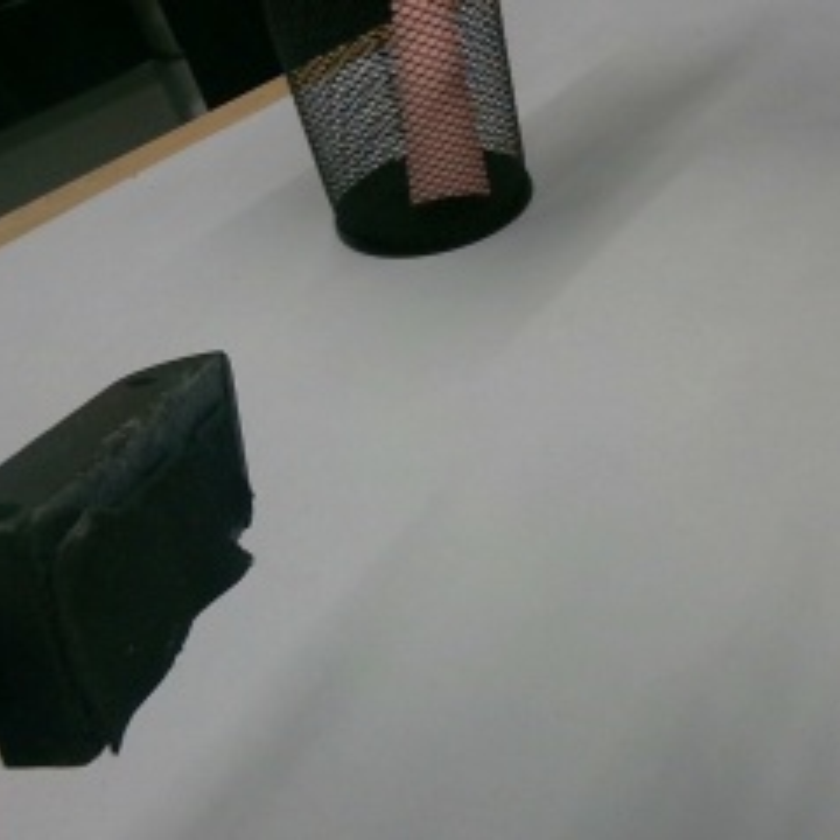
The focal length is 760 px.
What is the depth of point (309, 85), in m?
0.261
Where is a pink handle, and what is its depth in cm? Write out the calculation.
Position in the image: (446, 106)
Endpoints: (401, 104), (467, 95)
Size in pixels = sqrt((467 - 401)^2 + (104 - 95)^2) = 67 px
Physical size: about 2.3 cm
Depth = focal length * physical size / size in pixels = 760 * 2.3 / 67 = 26.1 cm
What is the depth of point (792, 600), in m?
0.160
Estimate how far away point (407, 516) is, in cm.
19.5
